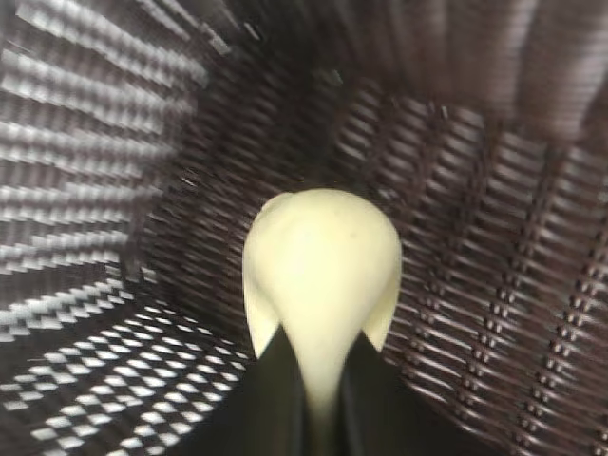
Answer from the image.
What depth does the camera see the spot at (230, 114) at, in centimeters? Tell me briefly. The camera is 21.8 cm from the spot at (230, 114).
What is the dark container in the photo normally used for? Storing or carrying things
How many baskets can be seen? There is one basket.
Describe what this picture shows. A smooth, pale yellow object is at the gripper's dark fingers, with the inside of a dark brown woven basket behind it.
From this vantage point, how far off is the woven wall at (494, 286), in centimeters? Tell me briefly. The woven wall at (494, 286) sits about 18.7 cm away.
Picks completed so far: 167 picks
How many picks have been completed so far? 167 picks have been completed so far.
